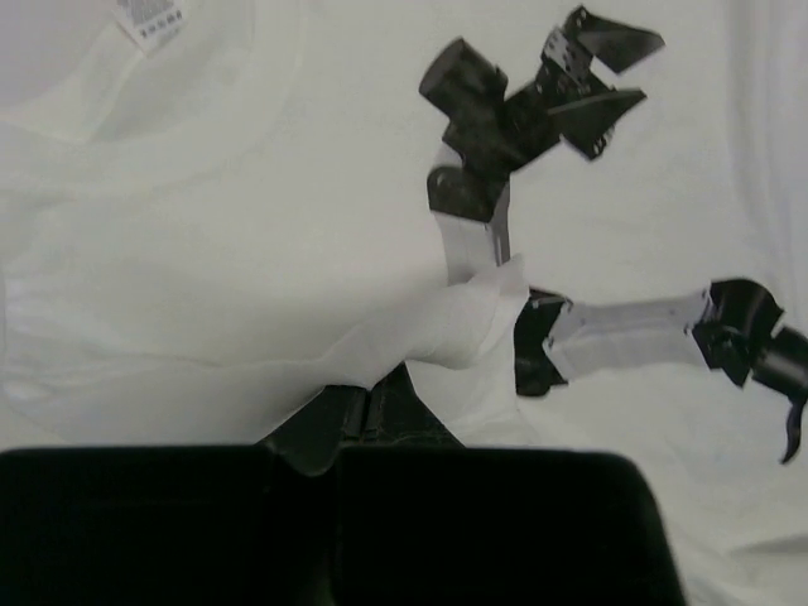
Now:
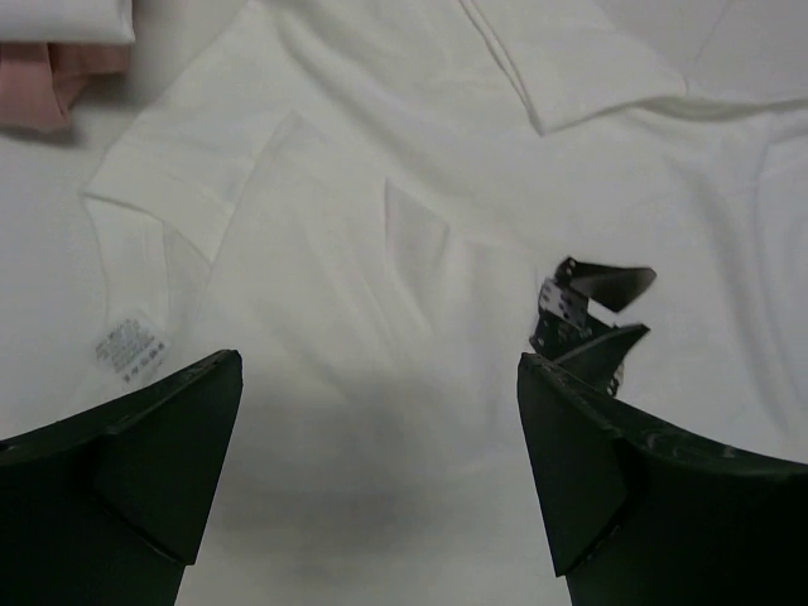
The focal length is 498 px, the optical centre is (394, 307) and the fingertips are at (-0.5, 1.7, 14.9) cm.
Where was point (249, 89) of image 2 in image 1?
out of view
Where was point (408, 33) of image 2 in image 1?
out of view
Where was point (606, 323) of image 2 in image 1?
[605, 84]
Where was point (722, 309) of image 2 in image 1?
[719, 92]
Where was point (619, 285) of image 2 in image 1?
[624, 46]
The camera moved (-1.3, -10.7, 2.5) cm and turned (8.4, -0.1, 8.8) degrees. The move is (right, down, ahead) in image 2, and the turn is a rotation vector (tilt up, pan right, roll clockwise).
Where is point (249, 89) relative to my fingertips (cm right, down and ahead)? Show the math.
Match in image 1: out of view, so can't triangulate
Depth ~ 24.2 cm
Right of the camera ~ -7.1 cm
Down from the camera ~ -10.8 cm
Offset = (right, down, depth) - fingertips = (-7.1, -10.8, 24.2) - (-0.5, 1.7, 14.9) = (-6.6, -12.5, 9.3) cm
Would the fingertips close on that exact spot? no
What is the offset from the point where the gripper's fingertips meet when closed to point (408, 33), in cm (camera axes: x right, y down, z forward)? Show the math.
Match in image 1: out of view, so can't triangulate
Depth ~ 25.4 cm
Right of the camera ~ 0.7 cm
Down from the camera ~ -14.2 cm
Offset = (right, down, depth) - fingertips = (0.7, -14.2, 25.4) - (-0.5, 1.7, 14.9) = (1.2, -15.9, 10.5) cm
Would the fingertips close on that exact spot? no
